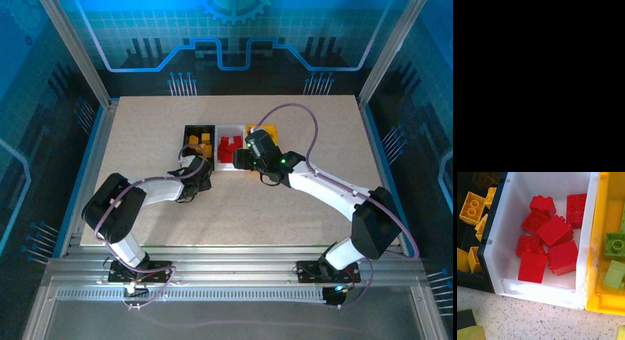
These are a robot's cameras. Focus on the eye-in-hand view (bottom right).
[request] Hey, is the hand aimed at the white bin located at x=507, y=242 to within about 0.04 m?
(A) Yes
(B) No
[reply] (B) No
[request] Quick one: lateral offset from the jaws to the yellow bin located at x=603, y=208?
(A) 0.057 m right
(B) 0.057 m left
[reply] (A) 0.057 m right
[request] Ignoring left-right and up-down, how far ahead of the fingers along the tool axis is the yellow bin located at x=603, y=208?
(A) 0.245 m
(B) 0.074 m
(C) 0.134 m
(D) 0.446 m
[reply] (C) 0.134 m
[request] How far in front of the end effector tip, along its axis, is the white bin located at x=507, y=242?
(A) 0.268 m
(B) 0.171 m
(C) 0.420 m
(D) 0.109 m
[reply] (B) 0.171 m
